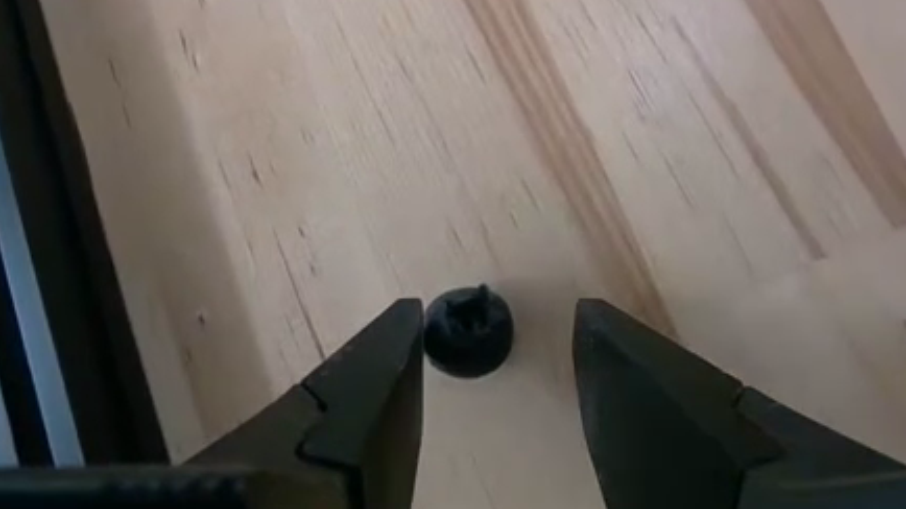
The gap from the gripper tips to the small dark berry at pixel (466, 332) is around 0.7 cm.
